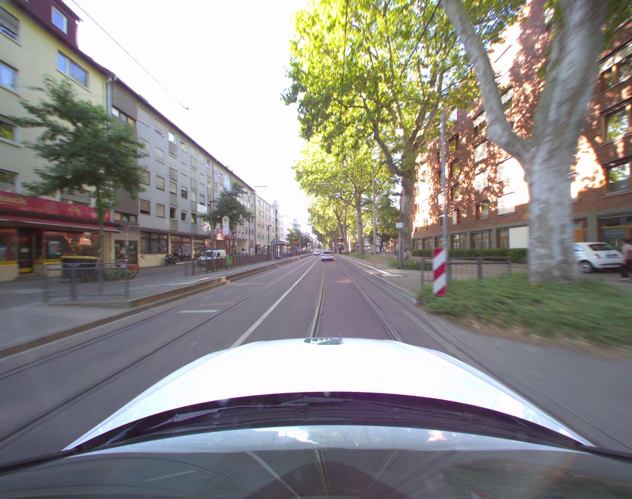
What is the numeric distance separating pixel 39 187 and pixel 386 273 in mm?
20232

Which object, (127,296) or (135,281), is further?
(135,281)

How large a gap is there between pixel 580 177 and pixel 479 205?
10250 millimetres

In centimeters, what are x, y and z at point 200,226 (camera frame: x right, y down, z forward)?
(-1583, -283, 3117)

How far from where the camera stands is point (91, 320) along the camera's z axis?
16.0 feet

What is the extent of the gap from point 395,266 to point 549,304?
34.4 feet

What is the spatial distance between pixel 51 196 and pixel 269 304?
14375 millimetres

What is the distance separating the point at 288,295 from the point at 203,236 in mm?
25882

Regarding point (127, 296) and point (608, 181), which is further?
point (608, 181)

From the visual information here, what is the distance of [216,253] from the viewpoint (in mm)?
25070

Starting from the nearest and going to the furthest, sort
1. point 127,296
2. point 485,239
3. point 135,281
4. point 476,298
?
point 476,298 < point 127,296 < point 135,281 < point 485,239

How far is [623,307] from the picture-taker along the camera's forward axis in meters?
3.69

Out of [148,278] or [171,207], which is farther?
[171,207]

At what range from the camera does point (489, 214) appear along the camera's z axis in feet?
77.1

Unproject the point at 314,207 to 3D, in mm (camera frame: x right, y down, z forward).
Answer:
(-1439, -9903, 59177)

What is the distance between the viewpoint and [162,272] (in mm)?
18399

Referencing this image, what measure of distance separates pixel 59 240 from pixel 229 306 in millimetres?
20242

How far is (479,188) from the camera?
2491 centimetres

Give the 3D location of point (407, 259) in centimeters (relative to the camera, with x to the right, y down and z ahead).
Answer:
(574, 73, 1559)

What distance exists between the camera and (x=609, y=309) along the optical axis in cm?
374

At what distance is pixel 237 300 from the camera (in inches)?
292

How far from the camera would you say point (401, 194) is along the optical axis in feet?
53.3

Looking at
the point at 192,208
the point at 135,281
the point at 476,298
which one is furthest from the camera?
the point at 192,208
